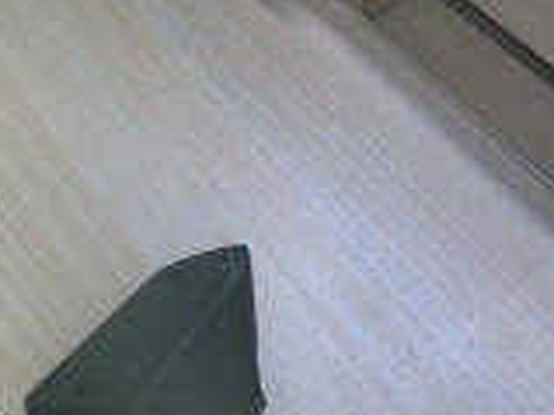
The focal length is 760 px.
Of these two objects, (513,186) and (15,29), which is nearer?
(513,186)

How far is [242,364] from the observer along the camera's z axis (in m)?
0.095

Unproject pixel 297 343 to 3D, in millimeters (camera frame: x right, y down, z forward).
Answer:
(4, 25, 139)

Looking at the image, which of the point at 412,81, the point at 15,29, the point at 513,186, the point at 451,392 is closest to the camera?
the point at 451,392

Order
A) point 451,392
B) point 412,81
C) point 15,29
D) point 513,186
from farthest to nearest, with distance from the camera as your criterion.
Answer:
point 15,29 > point 412,81 > point 513,186 > point 451,392

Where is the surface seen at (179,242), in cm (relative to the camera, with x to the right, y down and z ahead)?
(-1.8, 0.7, 15.8)

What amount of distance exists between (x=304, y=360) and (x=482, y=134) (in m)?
0.060

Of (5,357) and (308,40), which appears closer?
(5,357)

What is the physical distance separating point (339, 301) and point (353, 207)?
0.021 m

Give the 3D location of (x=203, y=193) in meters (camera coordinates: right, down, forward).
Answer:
(-0.014, -0.003, 0.163)

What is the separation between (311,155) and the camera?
0.163m

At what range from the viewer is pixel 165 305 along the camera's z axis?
0.274 feet

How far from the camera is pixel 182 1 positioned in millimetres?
200

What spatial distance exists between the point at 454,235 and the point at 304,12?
7.4 centimetres

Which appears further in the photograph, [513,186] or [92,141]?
[92,141]

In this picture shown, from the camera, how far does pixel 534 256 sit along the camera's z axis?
0.137m

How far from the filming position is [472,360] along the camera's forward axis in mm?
128

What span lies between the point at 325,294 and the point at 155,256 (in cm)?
3.6

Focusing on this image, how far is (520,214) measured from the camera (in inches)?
5.60

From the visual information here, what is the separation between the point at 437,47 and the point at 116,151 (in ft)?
0.236

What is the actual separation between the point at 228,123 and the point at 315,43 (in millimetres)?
29

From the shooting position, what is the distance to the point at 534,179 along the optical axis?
0.479 ft

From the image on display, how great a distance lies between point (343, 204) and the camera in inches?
6.05
